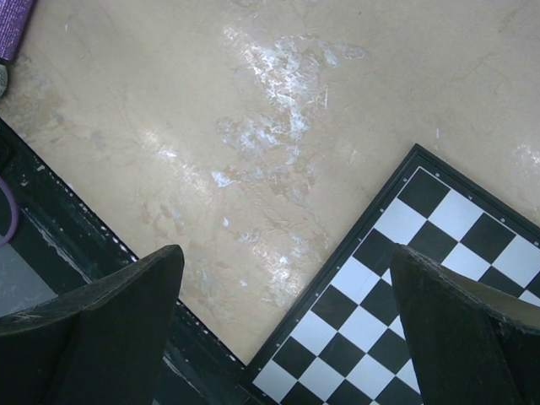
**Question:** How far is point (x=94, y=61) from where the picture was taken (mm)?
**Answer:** 433 mm

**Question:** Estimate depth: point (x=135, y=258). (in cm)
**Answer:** 43.9 cm

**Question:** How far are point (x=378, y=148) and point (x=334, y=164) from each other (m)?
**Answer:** 0.046 m

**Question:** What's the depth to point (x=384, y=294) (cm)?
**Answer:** 35.2 cm

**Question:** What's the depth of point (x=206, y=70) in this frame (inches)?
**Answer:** 15.8 in

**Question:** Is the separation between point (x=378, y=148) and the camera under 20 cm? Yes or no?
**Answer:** no

